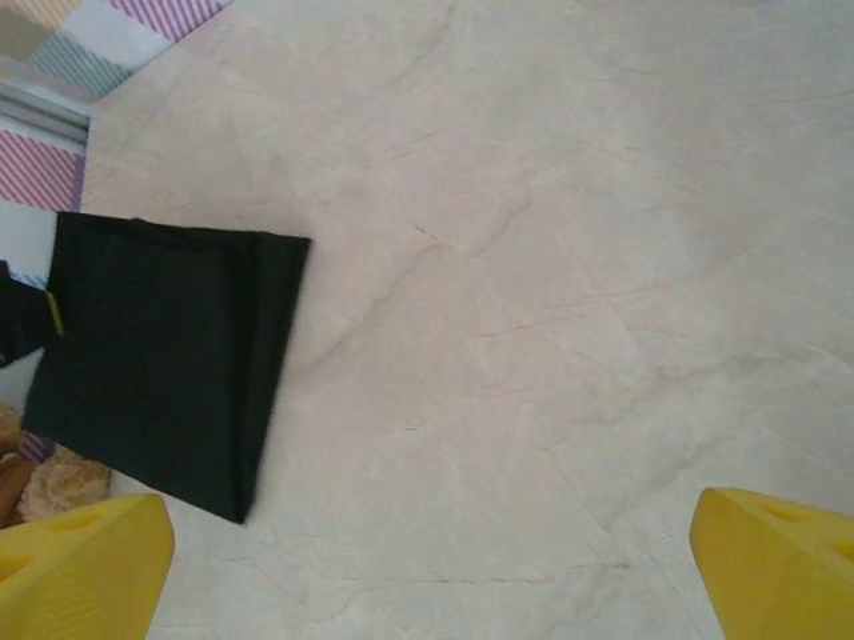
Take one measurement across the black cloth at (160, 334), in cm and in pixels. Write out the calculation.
Physical size ≈ 20.5 cm
Opposite edges: (129, 475), (184, 228)
Size in pixels = sqrt((184 - 129)^2 + (475 - 228)^2) = 253 px
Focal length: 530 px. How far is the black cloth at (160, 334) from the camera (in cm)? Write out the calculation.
Depth = focal length * physical size / size in pixels = 530 * 20.5 / 253 = 42.9 cm
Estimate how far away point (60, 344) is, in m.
0.452
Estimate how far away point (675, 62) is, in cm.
23.3
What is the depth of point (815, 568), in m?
0.065
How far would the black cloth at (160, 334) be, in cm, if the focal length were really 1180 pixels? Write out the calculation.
Depth = focal length * physical size / size in pixels = 1180 * 20.5 / 253 = 95.6 cm
